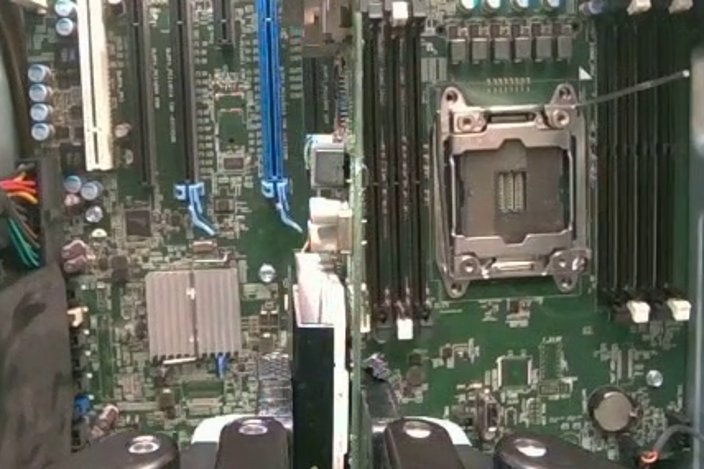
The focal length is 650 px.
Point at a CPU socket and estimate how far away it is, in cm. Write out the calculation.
Location: (509, 162)
Endpoints: (508, 106), (513, 277)
Apparent size = sqrt((513 - 508)**2 + (277 - 106)**2) = 171 px
Physical size ~ 8.4 cm
Depth = focal length * physical size / apparent size = 650 * 8.4 / 171 = 31.9 cm
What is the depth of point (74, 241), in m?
0.313
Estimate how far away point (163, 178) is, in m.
0.313
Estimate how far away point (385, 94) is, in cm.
31.1
